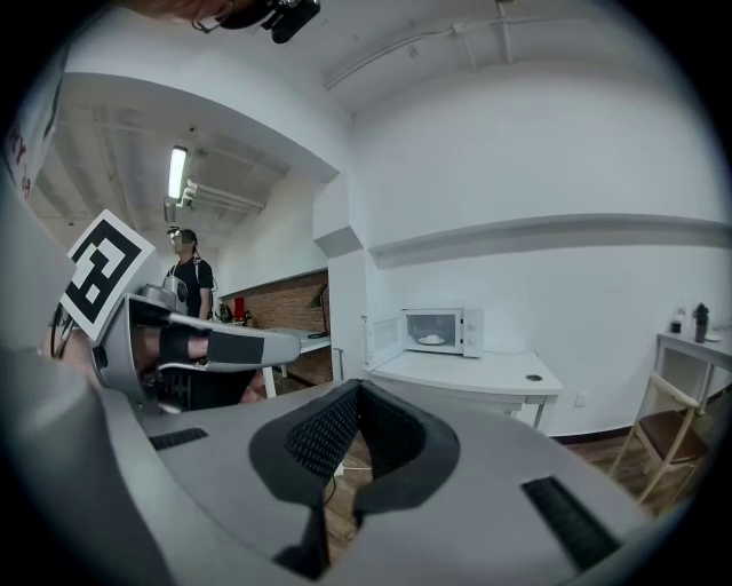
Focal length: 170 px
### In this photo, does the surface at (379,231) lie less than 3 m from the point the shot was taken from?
yes

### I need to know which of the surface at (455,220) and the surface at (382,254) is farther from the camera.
the surface at (382,254)

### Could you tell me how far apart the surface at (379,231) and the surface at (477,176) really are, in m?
around 0.76 m

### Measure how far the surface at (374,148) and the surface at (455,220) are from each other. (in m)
around 1.01 m

